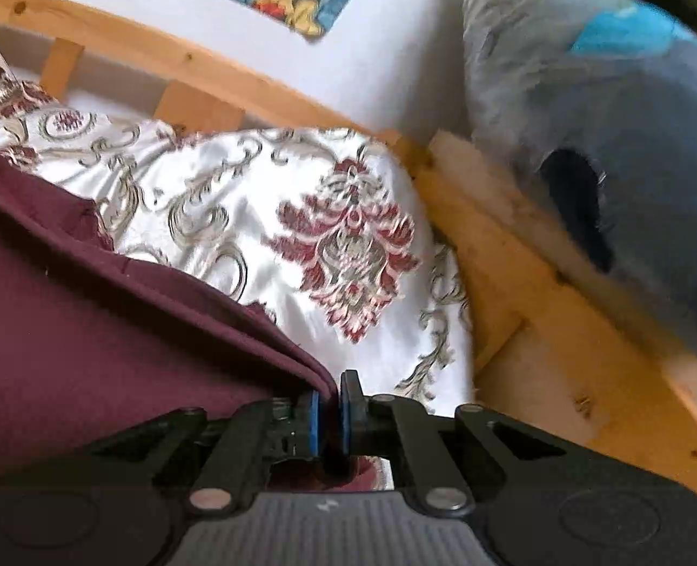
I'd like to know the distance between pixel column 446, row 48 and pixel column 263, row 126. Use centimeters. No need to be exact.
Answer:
34 cm
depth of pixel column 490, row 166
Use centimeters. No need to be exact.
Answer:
47 cm
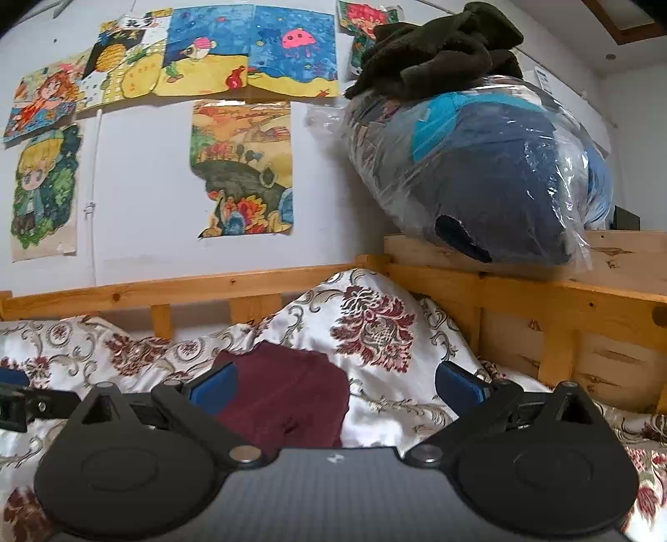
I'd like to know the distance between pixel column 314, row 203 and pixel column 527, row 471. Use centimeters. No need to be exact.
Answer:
77 cm
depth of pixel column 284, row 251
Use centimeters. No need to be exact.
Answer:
75 cm
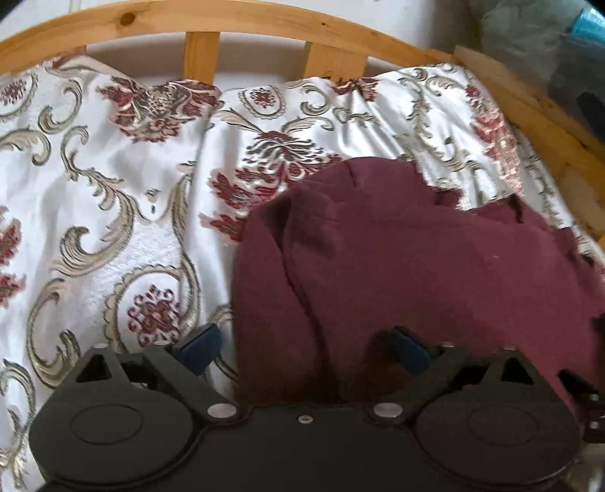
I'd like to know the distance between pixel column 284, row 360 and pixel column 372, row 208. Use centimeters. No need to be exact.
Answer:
14 cm
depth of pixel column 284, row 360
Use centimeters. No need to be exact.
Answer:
14 cm
